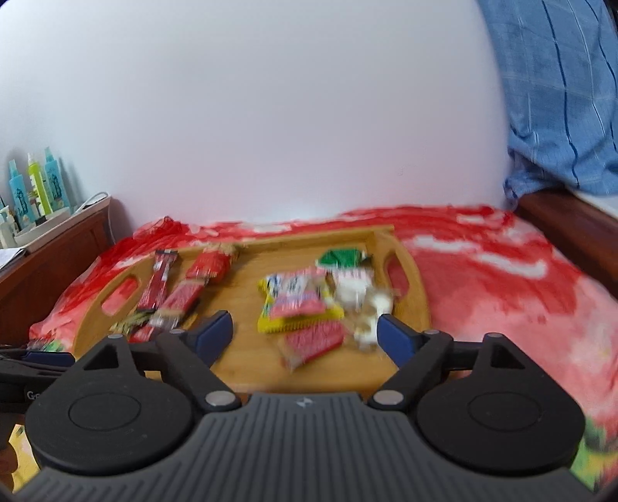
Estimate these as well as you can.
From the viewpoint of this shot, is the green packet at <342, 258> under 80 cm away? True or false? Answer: True
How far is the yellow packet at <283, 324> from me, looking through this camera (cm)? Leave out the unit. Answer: 24.3
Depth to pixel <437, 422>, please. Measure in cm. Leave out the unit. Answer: 4.6
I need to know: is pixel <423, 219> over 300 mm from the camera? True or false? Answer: True
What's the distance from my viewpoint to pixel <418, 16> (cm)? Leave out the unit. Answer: 39.5
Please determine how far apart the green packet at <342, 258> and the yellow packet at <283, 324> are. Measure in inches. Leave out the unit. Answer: 4.2
